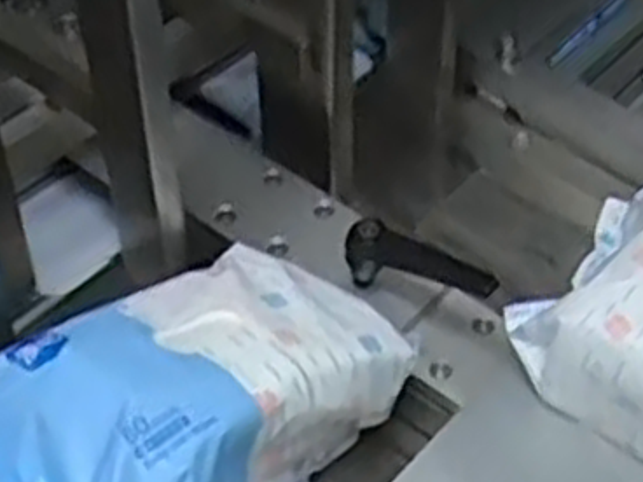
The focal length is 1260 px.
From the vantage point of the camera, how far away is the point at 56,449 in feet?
1.457

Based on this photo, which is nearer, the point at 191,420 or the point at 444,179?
the point at 191,420

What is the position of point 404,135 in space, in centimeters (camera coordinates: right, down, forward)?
(4.8, -6.1, 72.2)

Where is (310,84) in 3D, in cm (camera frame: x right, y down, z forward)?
(-0.5, -7.3, 59.4)

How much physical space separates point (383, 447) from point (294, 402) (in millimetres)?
122

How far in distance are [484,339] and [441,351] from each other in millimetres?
20

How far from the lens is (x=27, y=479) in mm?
449

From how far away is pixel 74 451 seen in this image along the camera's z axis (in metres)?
0.440

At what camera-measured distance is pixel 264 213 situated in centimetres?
59.3

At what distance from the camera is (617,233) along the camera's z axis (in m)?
0.536

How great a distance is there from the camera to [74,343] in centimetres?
47.2

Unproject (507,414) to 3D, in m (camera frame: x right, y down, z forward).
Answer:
(0.078, 0.074, 0.528)

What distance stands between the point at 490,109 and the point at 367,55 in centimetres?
8.3

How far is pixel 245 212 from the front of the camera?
0.594m

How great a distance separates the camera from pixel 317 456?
0.521 meters

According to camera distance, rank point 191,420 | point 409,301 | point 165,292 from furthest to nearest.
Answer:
1. point 409,301
2. point 165,292
3. point 191,420

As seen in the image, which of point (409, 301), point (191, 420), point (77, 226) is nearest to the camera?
point (191, 420)

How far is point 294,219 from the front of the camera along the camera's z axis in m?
0.592

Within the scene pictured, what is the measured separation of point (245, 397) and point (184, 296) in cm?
6.4

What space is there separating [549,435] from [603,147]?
21.9cm

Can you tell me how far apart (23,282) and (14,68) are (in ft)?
0.318

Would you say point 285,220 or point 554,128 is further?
point 554,128

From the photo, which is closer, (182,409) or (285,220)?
(182,409)
